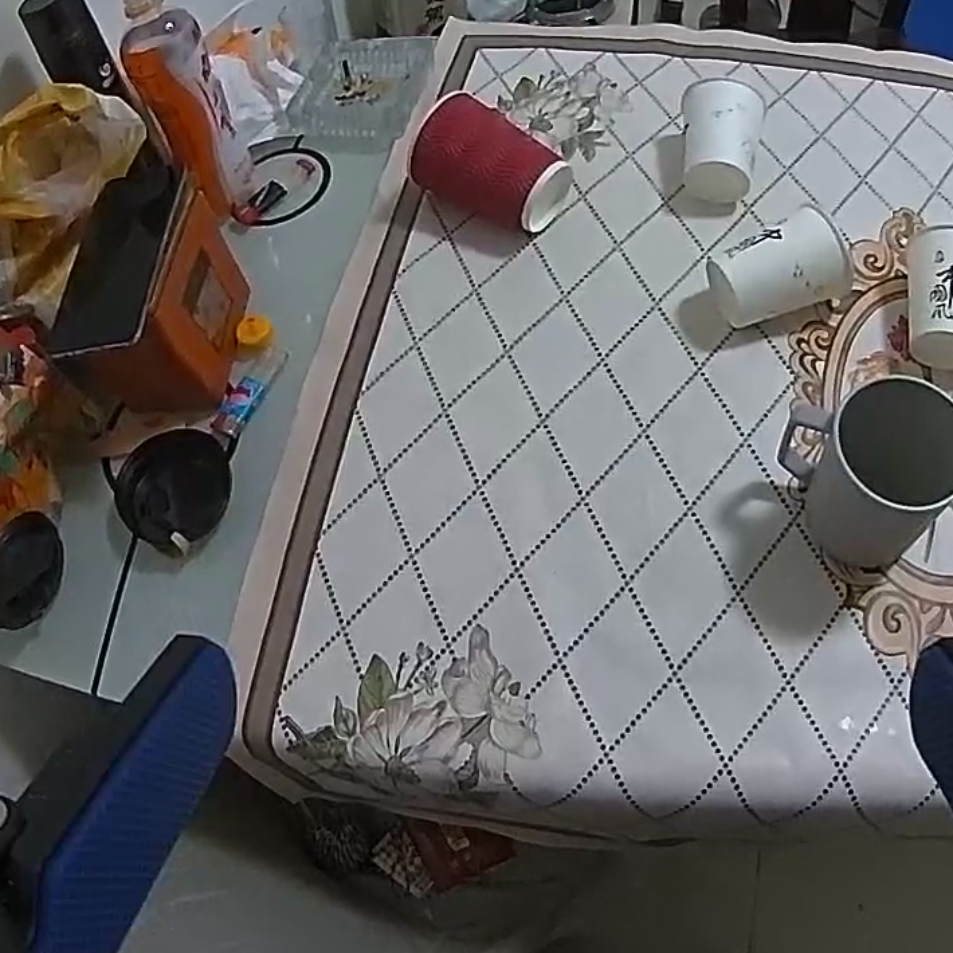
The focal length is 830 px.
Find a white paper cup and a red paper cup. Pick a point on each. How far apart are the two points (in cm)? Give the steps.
White paper cup: at (721, 110), depth ≈ 62.1 cm
Red paper cup: at (475, 159), depth ≈ 59.9 cm
Offset in the image plane ≈ 19.8 cm
Depth offset = 62.1 - 59.9 = 2.2 cm
Distance = √(offset in the image plane² + depth offset²) = √(19.8² + 2.2²) = 19.9 cm
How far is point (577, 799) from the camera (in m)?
0.428
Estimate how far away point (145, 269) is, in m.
0.480
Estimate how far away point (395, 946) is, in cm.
56.0
